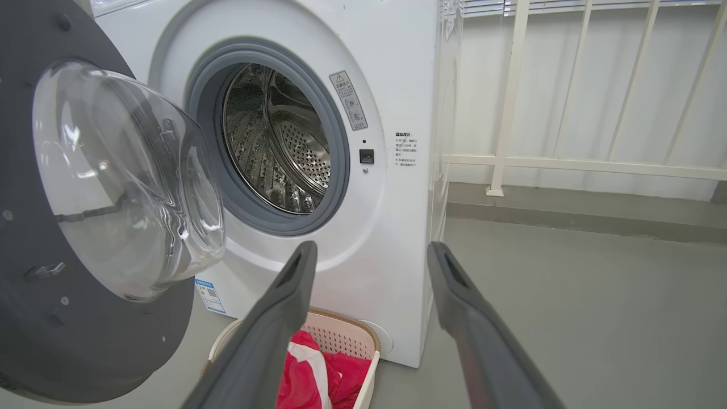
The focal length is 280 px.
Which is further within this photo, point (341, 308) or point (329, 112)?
point (341, 308)

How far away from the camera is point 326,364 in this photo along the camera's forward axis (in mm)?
549

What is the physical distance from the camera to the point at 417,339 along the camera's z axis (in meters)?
0.571

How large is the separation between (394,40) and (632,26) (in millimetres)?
1270

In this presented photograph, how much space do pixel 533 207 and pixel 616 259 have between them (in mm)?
351

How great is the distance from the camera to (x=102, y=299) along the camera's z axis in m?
0.257

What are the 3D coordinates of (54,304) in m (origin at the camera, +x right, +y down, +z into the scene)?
(-0.252, 0.062, 0.216)

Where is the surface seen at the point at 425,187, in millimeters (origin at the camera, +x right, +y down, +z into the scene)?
(94, -62, 416)

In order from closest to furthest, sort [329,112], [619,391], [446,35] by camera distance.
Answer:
[446,35] < [329,112] < [619,391]

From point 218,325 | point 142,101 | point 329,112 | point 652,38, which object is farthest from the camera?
point 652,38

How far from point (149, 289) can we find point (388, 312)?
0.398m

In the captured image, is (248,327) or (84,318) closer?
(248,327)

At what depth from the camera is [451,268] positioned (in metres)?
0.095

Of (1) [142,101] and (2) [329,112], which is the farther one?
(2) [329,112]

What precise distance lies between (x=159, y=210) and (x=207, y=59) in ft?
1.011

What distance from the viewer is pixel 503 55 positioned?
1147 mm

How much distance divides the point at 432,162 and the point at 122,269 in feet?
1.293

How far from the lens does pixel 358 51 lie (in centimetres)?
36.2

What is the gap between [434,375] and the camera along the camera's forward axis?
624mm

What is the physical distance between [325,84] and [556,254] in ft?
3.334

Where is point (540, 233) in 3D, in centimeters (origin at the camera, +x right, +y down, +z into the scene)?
(73.6, 2.2, 114.4)

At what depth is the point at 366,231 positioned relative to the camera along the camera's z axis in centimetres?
49.9

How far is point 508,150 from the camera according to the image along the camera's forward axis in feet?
4.306
